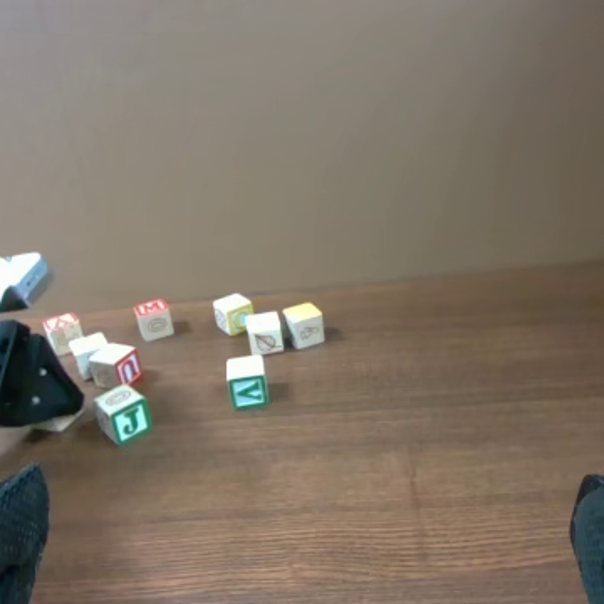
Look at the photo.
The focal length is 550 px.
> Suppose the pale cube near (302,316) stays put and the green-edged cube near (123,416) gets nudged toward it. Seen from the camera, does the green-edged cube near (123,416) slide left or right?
right
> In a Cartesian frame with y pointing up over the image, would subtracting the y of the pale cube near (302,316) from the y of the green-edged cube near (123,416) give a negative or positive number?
negative
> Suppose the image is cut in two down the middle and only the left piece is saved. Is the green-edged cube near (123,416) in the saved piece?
yes
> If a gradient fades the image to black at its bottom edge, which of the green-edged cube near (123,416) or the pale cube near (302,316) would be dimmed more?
the green-edged cube
